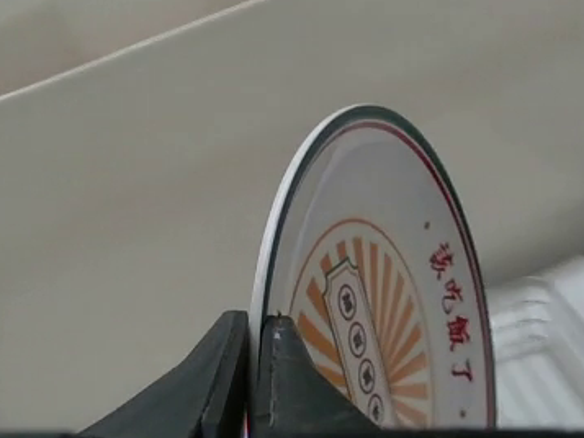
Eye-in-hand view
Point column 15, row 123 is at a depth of 700 millimeters.
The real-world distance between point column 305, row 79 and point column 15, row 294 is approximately 443 millimeters.
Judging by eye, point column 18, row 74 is 747 millimeters from the camera.
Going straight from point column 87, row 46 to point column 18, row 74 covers 85 millimeters.
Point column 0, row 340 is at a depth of 799 millimeters.
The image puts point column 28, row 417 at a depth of 858 millimeters.
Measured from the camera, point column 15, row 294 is 782 millimeters away.
